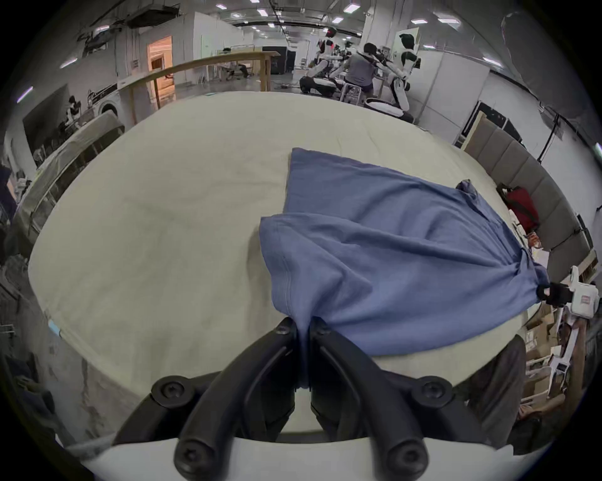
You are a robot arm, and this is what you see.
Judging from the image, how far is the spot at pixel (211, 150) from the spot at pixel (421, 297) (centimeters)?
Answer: around 42.3 centimeters
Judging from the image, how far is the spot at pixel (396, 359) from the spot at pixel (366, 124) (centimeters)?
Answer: around 68.8 centimeters
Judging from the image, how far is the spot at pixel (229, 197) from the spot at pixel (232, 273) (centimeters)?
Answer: around 11.4 centimeters
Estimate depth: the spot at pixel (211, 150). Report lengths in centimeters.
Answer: around 30.1 centimeters
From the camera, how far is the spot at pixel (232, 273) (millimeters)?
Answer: around 165 millimeters
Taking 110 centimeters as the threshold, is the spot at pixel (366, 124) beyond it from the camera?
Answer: no
